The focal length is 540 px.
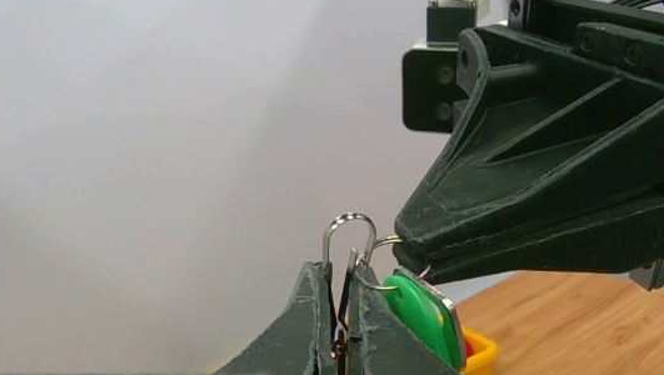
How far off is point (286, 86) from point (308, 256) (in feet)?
0.844

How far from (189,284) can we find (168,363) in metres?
0.112

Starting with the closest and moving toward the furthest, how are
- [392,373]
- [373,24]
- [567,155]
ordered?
1. [392,373]
2. [567,155]
3. [373,24]

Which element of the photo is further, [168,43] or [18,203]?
[168,43]

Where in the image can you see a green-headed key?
(427,315)

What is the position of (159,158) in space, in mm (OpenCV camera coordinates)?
(-228, -38, 725)

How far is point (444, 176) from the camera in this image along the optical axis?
0.469 ft

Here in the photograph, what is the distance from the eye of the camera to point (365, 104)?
2.843 feet

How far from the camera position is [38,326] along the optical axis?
26.14 inches

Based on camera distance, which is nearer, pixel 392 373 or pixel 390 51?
pixel 392 373

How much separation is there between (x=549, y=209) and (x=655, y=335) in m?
0.709

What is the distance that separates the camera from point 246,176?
30.78 inches

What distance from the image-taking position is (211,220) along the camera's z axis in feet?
2.497

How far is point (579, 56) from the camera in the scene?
0.547 feet

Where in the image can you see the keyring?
(350, 228)

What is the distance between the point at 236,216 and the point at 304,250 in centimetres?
11.9

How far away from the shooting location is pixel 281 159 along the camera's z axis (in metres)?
0.805

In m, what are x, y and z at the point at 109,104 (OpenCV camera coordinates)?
(-0.281, -0.105, 0.695)

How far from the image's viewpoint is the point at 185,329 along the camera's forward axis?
0.749 m
